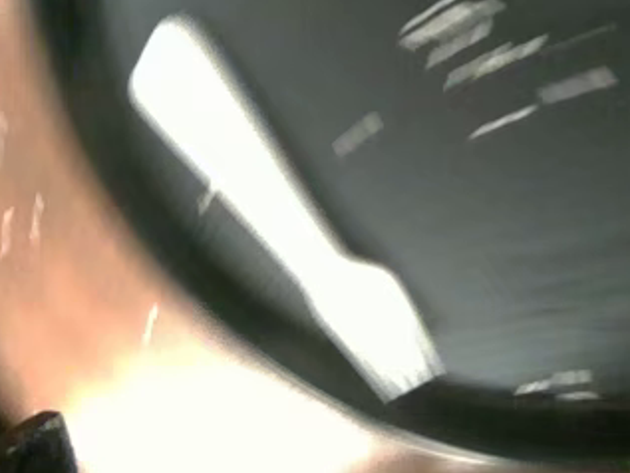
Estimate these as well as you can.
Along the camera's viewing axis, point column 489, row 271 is 0.239 m out.
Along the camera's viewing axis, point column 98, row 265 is 0.278 m out.
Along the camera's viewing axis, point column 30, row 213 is 0.277 m out.
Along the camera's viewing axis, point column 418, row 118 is 0.225 m out.
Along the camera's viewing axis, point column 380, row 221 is 0.242 m out.
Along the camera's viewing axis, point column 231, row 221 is 0.256 m out.
